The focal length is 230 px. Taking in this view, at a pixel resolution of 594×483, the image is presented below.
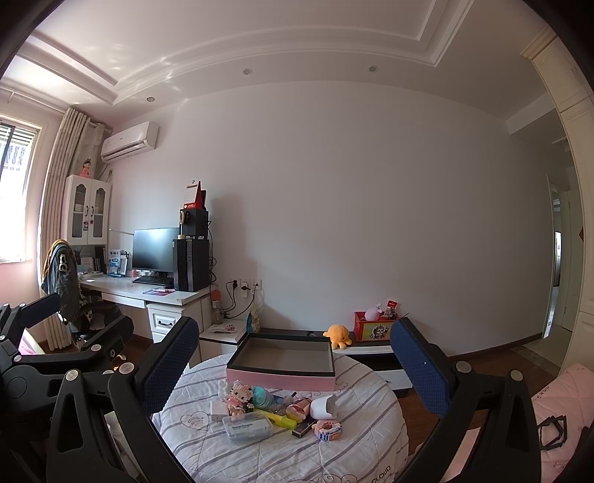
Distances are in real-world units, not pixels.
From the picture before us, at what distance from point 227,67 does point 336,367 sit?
86.44 inches

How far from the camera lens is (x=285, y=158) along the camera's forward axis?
5.691 ft

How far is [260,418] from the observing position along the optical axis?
1.186 feet

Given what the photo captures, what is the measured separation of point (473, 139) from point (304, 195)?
1.86m

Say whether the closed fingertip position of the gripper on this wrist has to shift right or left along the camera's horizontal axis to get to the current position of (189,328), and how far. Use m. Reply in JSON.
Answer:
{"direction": "left", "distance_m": 0.053}

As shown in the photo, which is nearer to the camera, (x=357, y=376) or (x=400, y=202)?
(x=357, y=376)

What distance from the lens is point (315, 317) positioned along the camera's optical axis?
1729 millimetres

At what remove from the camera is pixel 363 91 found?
64.68 inches

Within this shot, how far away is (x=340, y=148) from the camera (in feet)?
5.55

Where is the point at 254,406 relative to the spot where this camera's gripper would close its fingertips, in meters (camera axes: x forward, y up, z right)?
(0.278, -0.287, -0.083)

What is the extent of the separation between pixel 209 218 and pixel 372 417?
1.78 meters

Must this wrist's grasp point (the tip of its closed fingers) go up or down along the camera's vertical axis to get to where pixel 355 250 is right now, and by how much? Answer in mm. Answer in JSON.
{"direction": "up", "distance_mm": 69}

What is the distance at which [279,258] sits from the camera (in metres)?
1.75

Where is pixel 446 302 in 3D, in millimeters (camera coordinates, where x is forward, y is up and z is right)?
(1617, -412, 1318)

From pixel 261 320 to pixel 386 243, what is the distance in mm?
1154

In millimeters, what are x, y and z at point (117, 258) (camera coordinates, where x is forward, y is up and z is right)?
(1886, -44, -1835)

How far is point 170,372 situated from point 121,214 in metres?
2.60

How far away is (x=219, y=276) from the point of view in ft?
5.90

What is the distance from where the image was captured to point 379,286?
1.68m

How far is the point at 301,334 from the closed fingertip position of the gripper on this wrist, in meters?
1.61

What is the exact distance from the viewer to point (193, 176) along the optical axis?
5.956 ft

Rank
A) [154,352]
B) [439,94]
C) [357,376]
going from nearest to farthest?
[154,352]
[357,376]
[439,94]

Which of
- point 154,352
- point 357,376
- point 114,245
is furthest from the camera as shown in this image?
point 114,245

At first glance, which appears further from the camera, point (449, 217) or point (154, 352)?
point (449, 217)

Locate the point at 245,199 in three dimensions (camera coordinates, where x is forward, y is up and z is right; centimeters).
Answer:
(176.9, 43.8, -37.3)

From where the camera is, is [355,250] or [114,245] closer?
[355,250]

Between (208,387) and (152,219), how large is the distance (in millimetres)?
1898
